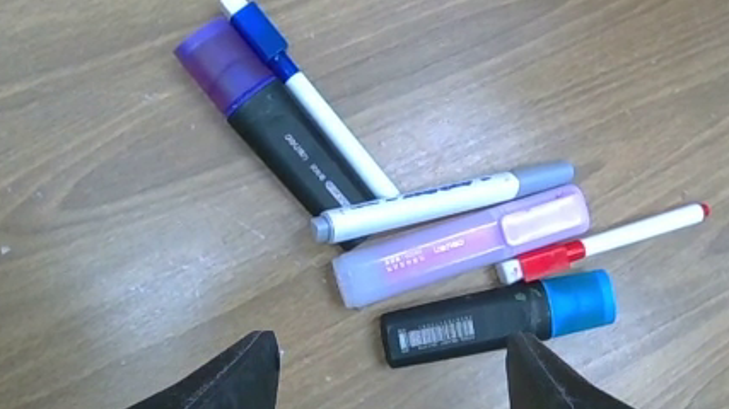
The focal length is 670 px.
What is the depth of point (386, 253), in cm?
28.1
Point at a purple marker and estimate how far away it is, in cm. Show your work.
Pixel: (393, 264)
Edge pixels: (339, 283), (584, 204)
Size in the image = √((584 - 339)² + (283 - 204)²) = 257 px
Real size ≈ 11.5 cm
Depth = focal length × real size / size in the image = 670 × 11.5 / 257 = 30.0 cm
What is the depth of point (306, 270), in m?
0.286
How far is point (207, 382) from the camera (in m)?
0.112
